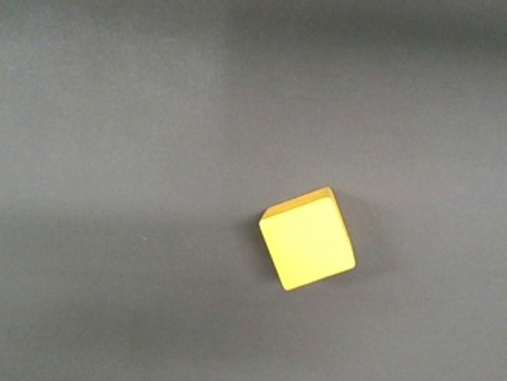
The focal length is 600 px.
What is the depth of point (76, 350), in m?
0.461
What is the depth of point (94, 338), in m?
0.459
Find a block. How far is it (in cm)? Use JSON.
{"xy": [308, 239], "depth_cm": 38.8}
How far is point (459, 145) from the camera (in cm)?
42.4
